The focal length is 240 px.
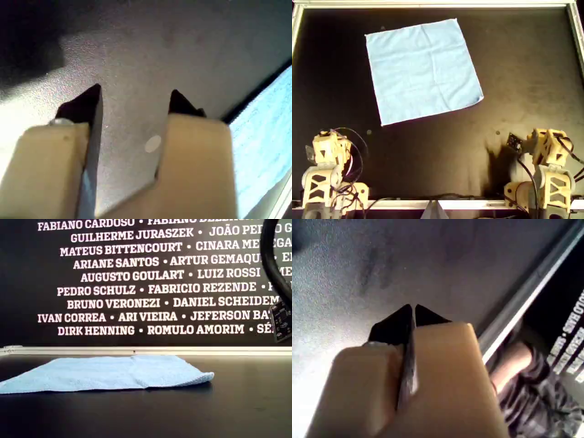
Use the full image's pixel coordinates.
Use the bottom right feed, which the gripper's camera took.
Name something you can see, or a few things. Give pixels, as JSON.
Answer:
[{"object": "rail", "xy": [520, 305]}]

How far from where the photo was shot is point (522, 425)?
2.606ft

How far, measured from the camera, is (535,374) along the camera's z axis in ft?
2.71

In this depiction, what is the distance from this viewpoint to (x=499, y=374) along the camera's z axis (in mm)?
736

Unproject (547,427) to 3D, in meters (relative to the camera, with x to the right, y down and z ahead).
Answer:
(0.357, 0.304, 0.785)

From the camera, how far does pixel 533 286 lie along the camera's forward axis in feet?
1.28

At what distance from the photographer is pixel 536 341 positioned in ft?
3.09

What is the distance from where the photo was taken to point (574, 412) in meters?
0.81

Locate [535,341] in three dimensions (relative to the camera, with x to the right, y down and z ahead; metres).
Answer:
(0.377, 0.015, 0.943)

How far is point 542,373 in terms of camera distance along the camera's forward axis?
2.708ft

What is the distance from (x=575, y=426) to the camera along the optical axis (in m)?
0.80
